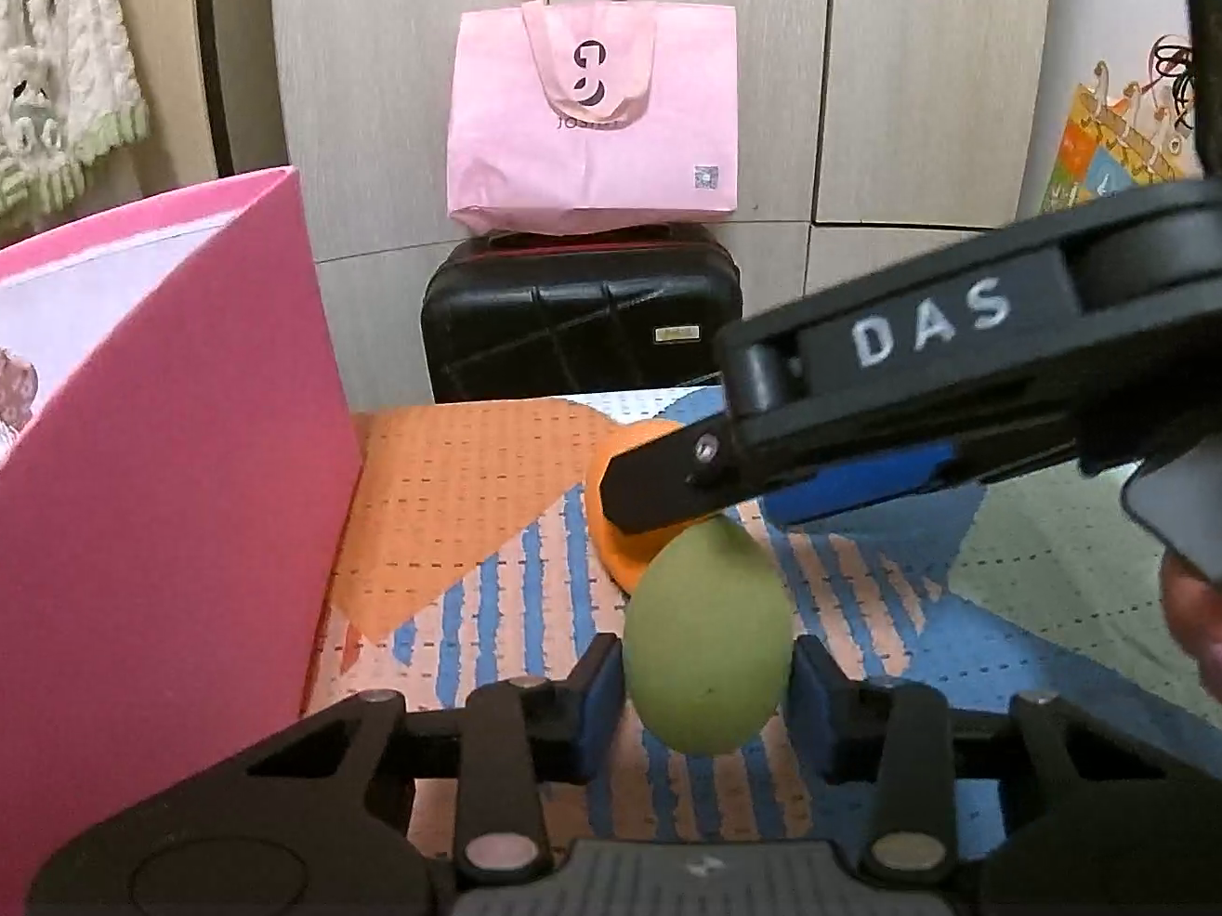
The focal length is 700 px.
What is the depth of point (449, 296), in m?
0.68
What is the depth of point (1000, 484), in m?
0.24
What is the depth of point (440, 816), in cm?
13.8
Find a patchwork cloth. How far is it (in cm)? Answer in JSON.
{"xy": [470, 511], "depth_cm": 21.7}
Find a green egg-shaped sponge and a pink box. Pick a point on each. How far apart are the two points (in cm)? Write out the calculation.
Green egg-shaped sponge: at (704, 660), depth ≈ 13.9 cm
Pink box: at (182, 474), depth ≈ 10.7 cm
Gap across the image ≈ 10.7 cm
Depth gap = 13.9 − 10.7 = 3.2 cm
Distance = √(gap across the image² + depth gap²) = √(10.7² + 3.2²) = 11.2 cm
